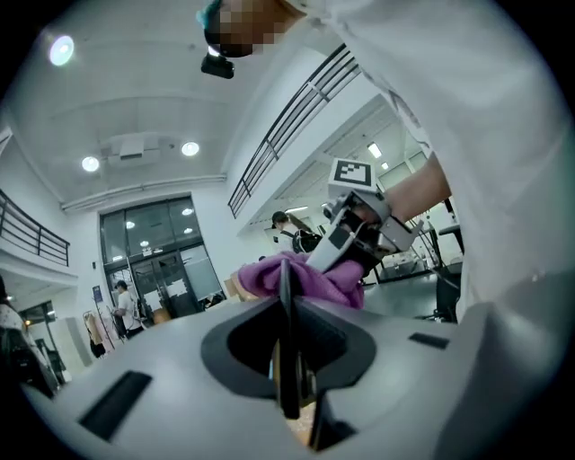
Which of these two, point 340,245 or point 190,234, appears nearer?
point 340,245

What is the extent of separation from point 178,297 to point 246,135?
5.181 m

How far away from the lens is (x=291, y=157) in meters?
2.461

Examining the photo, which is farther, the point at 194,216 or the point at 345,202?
the point at 194,216

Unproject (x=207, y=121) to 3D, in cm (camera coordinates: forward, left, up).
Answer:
(298.8, 226.4, 313.4)

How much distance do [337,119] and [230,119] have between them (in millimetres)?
3266

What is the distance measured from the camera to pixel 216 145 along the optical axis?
3.824m

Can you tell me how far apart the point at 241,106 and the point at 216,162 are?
7.203 ft

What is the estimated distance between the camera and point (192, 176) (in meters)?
4.169

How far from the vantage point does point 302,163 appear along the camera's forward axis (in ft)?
7.810

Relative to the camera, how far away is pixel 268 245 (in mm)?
5145

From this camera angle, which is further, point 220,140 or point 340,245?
point 220,140

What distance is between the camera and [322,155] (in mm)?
2444

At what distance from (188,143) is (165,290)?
4.259 metres

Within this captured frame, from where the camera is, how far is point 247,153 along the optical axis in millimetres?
3584

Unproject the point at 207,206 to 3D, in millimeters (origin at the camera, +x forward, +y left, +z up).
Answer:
(4389, 2731, 829)

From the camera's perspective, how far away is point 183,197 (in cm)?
420.3
